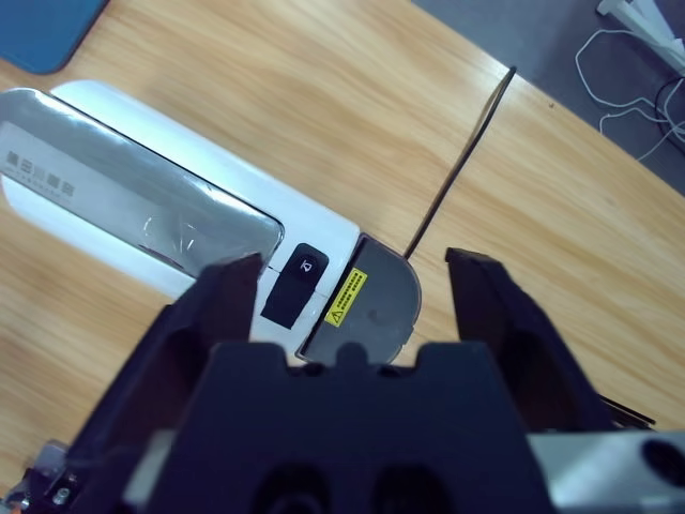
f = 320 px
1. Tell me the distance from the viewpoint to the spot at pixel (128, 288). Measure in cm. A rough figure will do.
Around 37cm.
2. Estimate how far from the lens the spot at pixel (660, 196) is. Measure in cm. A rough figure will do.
45cm from the camera.
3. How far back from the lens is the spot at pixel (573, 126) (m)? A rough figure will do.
Close to 0.43m.
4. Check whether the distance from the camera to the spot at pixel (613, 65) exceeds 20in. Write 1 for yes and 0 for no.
1
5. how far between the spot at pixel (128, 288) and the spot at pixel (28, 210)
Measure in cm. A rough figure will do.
Estimated: 22cm.
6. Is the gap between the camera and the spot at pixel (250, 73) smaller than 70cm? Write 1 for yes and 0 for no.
1
